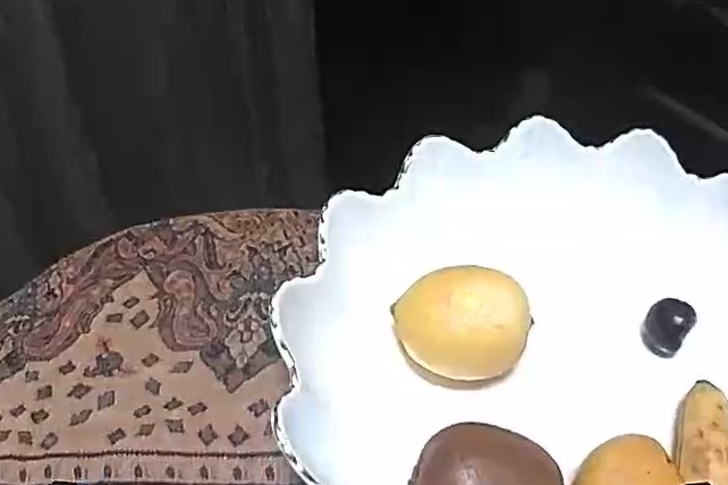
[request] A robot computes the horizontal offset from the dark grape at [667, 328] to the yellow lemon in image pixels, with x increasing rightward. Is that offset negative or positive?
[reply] negative
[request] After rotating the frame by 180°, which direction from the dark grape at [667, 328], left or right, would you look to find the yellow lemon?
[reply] right
